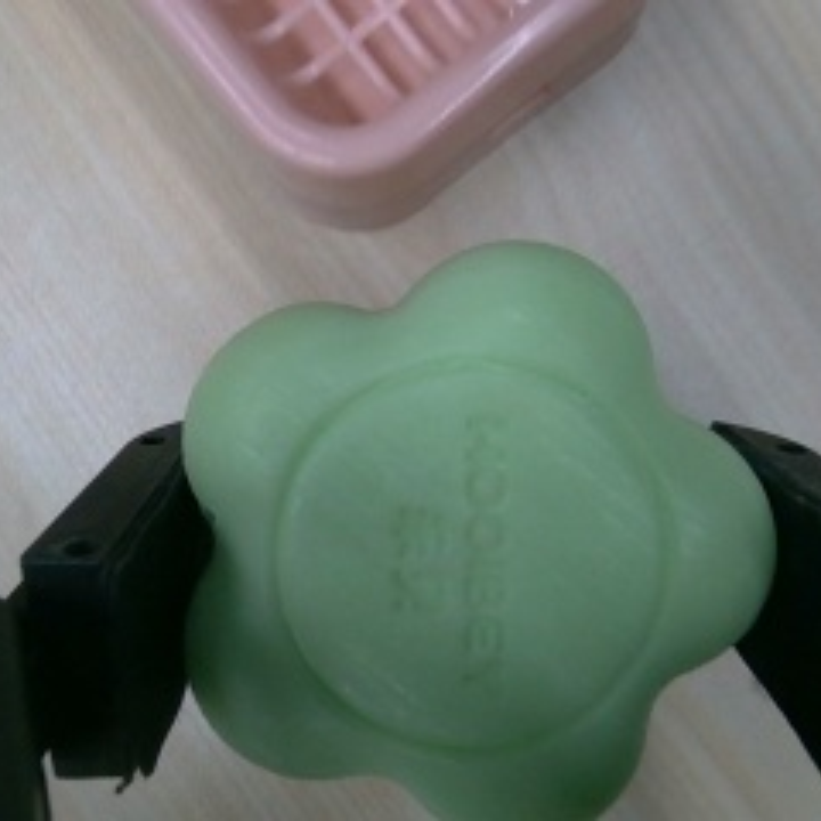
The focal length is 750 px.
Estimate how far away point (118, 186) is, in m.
0.150
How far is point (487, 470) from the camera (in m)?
0.067
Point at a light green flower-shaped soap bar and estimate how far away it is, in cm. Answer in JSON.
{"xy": [494, 535], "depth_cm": 6.8}
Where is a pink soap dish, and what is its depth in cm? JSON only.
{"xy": [374, 90], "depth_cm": 13.5}
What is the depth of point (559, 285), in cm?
7.1
